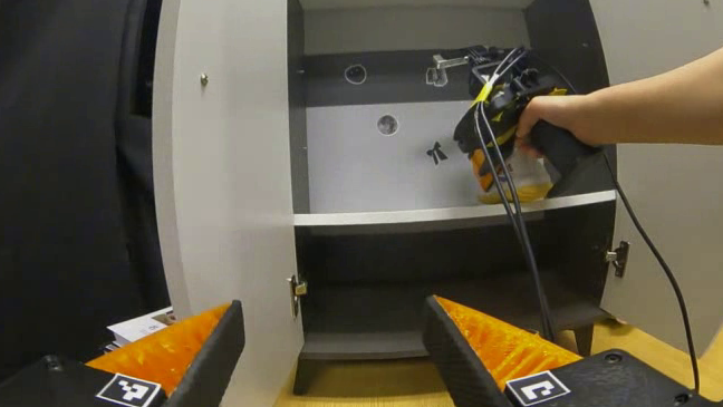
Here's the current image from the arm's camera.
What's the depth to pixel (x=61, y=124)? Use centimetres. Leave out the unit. 61.6
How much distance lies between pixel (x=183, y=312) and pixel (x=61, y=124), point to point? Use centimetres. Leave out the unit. 79.5
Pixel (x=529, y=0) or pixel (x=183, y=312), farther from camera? pixel (x=529, y=0)
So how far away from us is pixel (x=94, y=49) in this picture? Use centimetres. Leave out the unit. 68.3
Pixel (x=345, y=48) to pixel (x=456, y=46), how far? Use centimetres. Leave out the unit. 22.1
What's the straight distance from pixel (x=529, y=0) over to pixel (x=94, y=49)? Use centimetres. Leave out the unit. 109.5
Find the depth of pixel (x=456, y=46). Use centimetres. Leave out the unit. 61.6
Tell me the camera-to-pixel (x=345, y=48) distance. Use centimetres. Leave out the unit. 61.6
